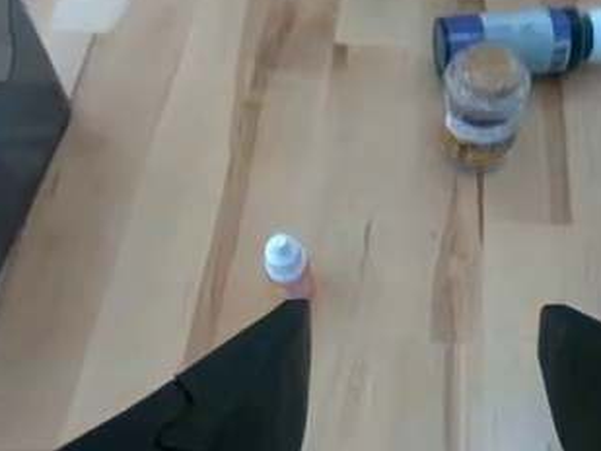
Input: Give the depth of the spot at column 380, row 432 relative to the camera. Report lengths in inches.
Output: roughly 10.3 in
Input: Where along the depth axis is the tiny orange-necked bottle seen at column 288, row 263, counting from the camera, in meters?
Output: roughly 0.263 m
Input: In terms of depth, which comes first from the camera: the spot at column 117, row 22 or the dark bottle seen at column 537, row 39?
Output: the dark bottle seen at column 537, row 39
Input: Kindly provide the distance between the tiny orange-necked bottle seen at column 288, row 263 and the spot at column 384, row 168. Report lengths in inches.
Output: roughly 3.5 in
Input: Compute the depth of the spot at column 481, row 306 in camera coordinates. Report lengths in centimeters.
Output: roughly 28.3 cm
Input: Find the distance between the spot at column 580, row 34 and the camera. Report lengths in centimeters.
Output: roughly 31.6 cm
